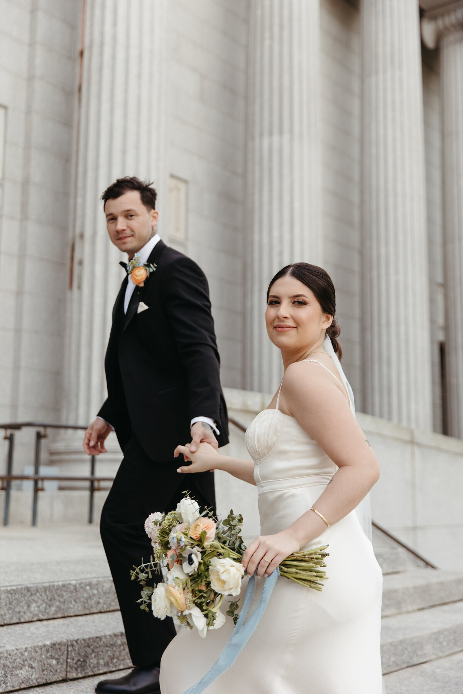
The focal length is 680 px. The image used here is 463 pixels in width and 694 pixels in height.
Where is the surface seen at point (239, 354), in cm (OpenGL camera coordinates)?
(15, -15, -1258)

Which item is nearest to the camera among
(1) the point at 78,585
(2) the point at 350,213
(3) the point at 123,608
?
(3) the point at 123,608

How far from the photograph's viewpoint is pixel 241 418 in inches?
255

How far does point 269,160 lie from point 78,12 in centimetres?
366

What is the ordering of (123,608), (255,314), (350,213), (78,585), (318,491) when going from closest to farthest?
(318,491), (123,608), (78,585), (255,314), (350,213)

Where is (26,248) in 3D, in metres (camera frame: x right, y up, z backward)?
(-2.87, 1.39, -9.59)

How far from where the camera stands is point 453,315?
594 inches

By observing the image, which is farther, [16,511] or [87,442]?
[16,511]

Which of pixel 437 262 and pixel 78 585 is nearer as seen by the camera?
pixel 78 585

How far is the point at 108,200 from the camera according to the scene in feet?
10.1

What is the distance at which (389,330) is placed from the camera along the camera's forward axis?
41.1ft

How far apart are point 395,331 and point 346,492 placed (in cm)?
1095

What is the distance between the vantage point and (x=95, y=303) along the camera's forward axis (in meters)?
8.38

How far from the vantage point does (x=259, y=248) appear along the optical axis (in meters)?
11.0

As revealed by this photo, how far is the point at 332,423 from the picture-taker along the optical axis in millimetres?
1897

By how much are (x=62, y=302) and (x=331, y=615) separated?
28.4ft

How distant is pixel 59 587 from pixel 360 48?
14.0 meters

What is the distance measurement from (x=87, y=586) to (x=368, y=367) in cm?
968

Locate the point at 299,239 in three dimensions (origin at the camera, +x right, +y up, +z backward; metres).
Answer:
(1.08, 1.70, -10.82)

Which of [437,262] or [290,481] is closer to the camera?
[290,481]

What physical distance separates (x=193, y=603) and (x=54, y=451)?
692 centimetres

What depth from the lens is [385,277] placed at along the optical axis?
41.9 feet

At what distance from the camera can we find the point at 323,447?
1910 mm
